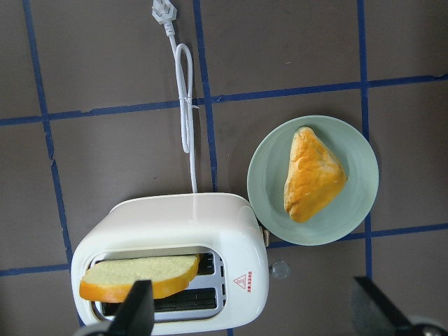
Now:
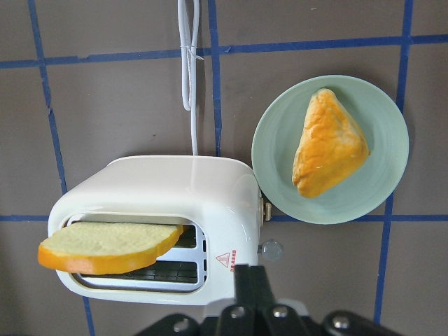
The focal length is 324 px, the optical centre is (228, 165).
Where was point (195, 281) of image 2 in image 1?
[214, 306]
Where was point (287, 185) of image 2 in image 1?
[279, 213]
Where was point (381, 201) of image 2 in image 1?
[361, 220]
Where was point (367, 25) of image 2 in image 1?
[332, 74]
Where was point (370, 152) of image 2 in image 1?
[347, 177]
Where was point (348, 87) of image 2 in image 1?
[324, 125]
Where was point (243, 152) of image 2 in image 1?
[237, 187]
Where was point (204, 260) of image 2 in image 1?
[222, 284]
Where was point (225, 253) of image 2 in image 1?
[242, 275]
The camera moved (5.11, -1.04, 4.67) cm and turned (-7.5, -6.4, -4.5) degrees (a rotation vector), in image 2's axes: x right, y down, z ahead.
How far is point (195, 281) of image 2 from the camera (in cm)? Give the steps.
Same point in image 1: (214, 306)
Lens distortion: small
Corrected for the turn = (214, 306) rotated by (7.5, 6.4, 4.5) degrees = (241, 258)
Disparity in x = 241 - 195 = 46 px
Pixels from centre = 241 - 228 = 13 px
Depth = (focal length * move right - pixels from centre * move ahead) / disparity = (324 * 5.11 - 13 * 4.67) / 46 = (1655.64 - 60.71) / 46 = 1594.93 / 46 = 34.7 cm
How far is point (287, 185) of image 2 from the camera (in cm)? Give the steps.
Same point in image 1: (279, 213)
Lens distortion: small
Corrected for the turn = (279, 213) rotated by (7.5, 6.4, 4.5) degrees = (314, 176)
Disparity in x = 314 - 287 = 27 px
Pixels from centre = 314 - 228 = 86 px
Depth = (focal length * move right - pixels from centre * move ahead) / disparity = (324 * 5.11 - 86 * 4.67) / 27 = (1655.64 - 401.62) / 27 = 1254.02 / 27 = 46.4 cm
